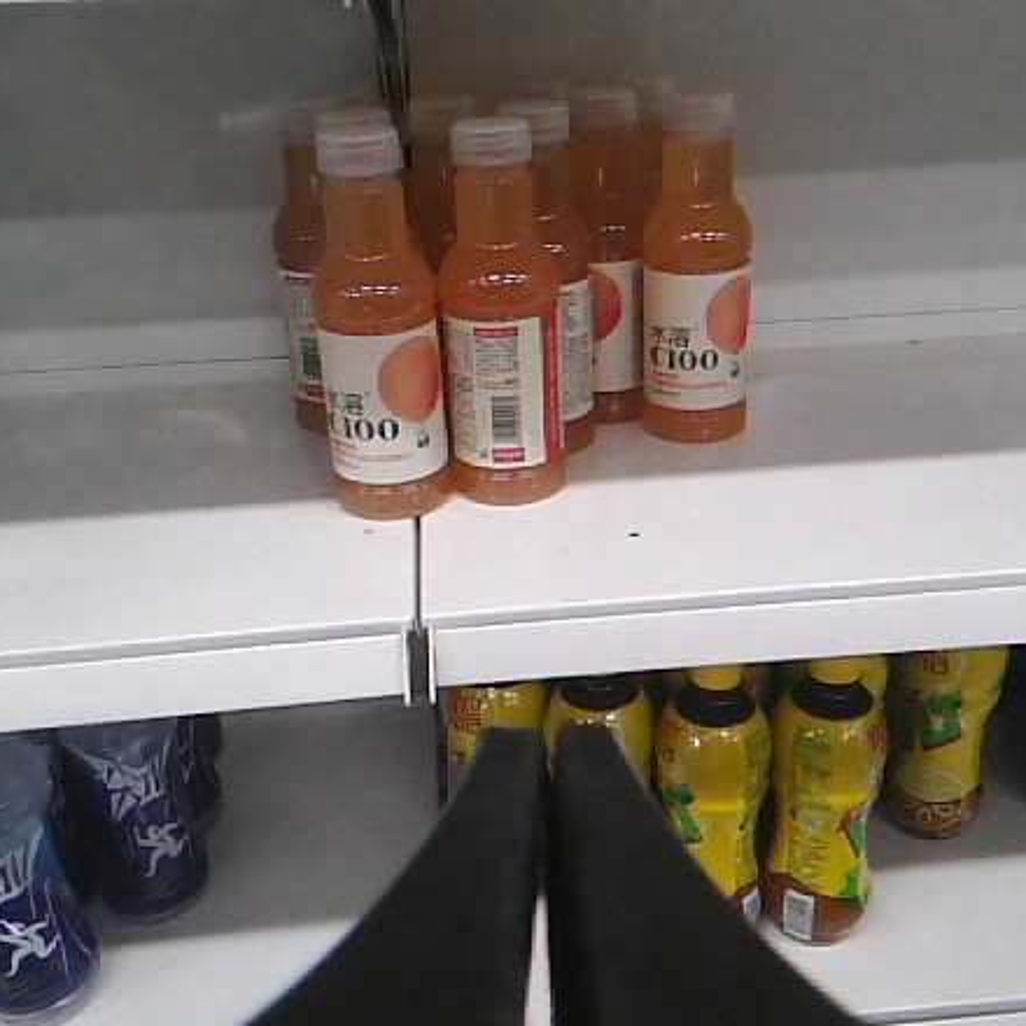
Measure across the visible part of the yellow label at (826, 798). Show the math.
Physical size ≈ 5.4 cm
Edge pixels: (775, 791), (870, 804)
Size in the image = √((870 − 775)² + (804 − 791)²) = 96 px
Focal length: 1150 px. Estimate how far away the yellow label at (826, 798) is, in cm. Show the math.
Distance = focal length × physical size ÷ size in the image = 1150 × 5.4 ÷ 96 = 64.7 cm
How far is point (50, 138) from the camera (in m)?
0.74
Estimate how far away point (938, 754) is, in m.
0.77
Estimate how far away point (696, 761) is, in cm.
66.6
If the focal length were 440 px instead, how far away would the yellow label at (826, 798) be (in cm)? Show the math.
Distance = focal length × physical size ÷ size in the image = 440 × 5.4 ÷ 96 = 24.8 cm
